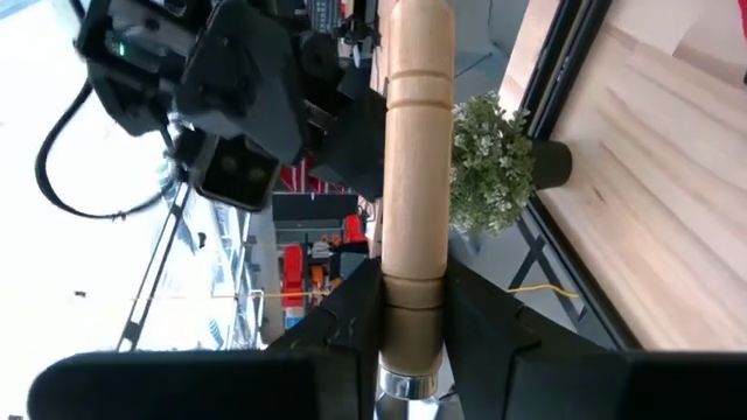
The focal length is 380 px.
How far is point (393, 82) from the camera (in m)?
0.09
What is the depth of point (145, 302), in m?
3.56
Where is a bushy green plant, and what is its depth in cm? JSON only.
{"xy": [491, 153], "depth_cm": 44.4}
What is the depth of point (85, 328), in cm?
313.6
